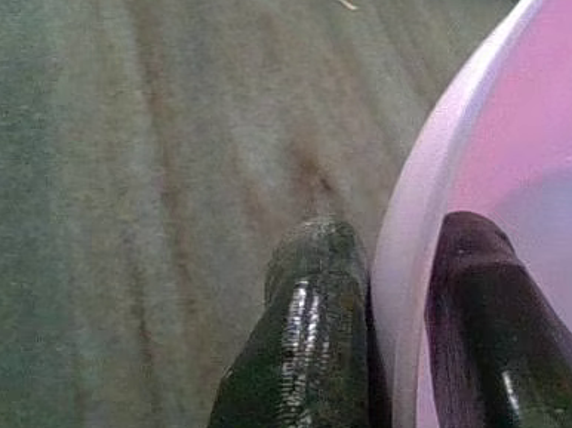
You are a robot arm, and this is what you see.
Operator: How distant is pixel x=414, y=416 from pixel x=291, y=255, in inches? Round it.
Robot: 1 in
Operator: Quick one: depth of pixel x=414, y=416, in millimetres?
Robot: 69 mm
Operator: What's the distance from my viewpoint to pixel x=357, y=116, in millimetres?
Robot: 158 mm
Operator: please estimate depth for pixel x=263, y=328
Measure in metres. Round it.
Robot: 0.07 m
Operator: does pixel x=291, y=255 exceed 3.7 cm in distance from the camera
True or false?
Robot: true
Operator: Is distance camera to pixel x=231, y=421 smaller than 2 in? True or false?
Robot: false
